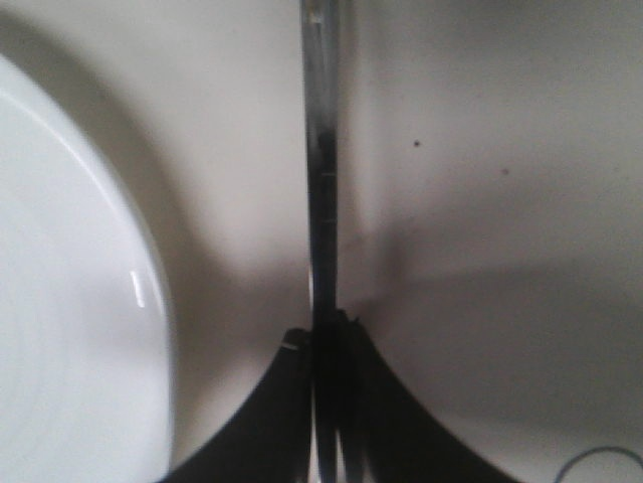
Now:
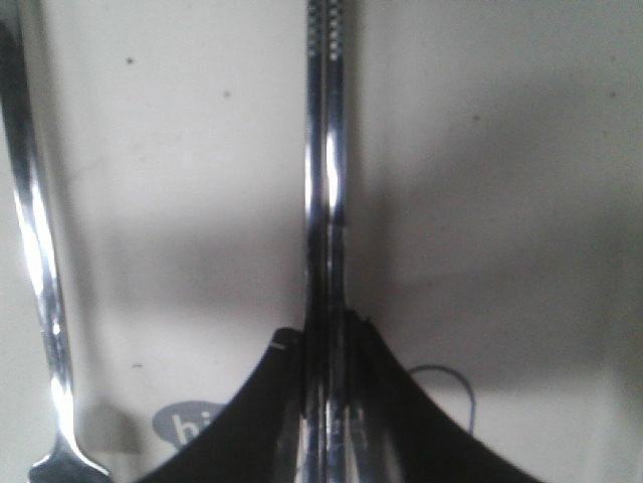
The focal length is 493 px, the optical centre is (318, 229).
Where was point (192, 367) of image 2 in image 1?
hidden
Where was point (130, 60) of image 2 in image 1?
[416, 143]
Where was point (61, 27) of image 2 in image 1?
[358, 116]
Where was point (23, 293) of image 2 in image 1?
hidden
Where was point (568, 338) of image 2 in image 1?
out of view
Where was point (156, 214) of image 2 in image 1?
[420, 284]
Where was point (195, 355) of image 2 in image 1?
hidden
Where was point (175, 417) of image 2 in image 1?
out of view
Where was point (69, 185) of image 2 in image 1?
[341, 255]
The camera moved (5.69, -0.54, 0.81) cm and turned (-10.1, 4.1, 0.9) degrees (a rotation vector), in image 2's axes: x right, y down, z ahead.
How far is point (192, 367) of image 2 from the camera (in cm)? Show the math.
Same point in image 1: hidden, so can't triangulate
Depth by eye ≈ 13.5 cm
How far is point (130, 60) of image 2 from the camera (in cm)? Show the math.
Same point in image 1: (416, 143)
Lens distortion: small
Without the rotation = (416, 143) rotated by (10.1, -4.1, -0.9) degrees = (381, 50)
Parallax in x = 381 − 130 = 251 px
Pixels from centre = 381 − 318 = 63 px
Depth = (focal length × move right − pixels from centre × move ahead) / parallax = (493 × 5.69 − 63 × 0.81) / 251 = (2805.17 − 51.03) / 251 = 2754.14 / 251 = 11.0 cm
